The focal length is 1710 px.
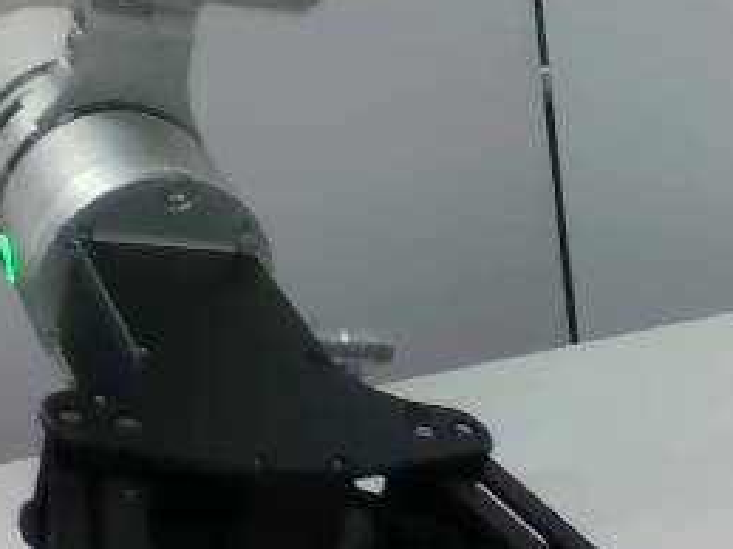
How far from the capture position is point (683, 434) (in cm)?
71.8

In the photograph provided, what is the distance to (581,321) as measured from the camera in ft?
3.14

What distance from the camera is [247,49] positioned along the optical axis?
0.90m

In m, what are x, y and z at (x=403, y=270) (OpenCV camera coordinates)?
(0.020, -0.002, 0.942)

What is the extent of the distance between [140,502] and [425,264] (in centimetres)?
60.4

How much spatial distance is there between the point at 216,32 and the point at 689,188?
271 millimetres

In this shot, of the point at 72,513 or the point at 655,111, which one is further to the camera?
the point at 655,111

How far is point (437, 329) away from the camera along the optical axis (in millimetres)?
953

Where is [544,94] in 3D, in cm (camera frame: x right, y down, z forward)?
(9.6, -9.7, 91.8)

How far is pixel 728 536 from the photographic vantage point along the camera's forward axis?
624mm

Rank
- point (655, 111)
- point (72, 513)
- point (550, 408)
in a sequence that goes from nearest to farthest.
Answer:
point (72, 513) → point (550, 408) → point (655, 111)

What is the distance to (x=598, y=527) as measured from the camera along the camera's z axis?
2.114ft

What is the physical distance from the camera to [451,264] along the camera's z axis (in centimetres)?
94.3

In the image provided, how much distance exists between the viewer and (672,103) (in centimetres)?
92.2

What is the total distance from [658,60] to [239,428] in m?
0.60

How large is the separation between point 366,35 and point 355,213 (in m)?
0.10

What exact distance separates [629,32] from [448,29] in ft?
0.32

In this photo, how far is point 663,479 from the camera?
0.68m

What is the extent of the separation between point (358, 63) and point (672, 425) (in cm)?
28.4

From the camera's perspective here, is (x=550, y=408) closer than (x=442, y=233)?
Yes

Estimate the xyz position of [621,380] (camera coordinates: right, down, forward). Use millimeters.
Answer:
(117, 49, 787)

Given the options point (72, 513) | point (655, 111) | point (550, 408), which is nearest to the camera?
point (72, 513)
